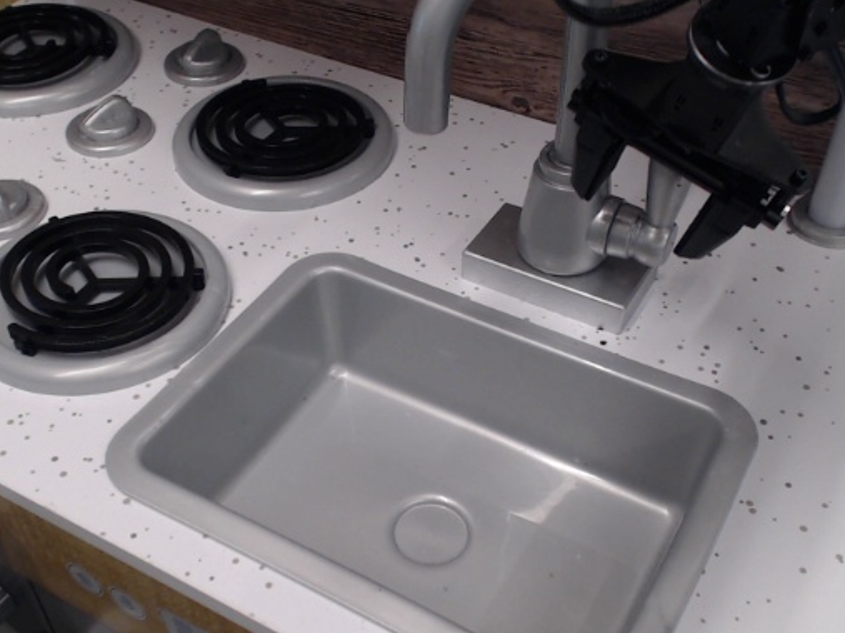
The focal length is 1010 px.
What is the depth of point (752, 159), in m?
0.397
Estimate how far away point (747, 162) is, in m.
0.396
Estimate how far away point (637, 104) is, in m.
0.402
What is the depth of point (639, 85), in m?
0.405
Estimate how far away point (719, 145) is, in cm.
39.4
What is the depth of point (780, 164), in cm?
39.8
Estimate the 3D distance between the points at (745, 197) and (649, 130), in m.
0.048
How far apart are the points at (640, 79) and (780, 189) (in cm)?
7.1
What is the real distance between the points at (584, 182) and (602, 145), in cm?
2.8
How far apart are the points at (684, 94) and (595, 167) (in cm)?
6.1
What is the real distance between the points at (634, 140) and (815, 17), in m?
0.109
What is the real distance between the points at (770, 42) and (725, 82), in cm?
2.1
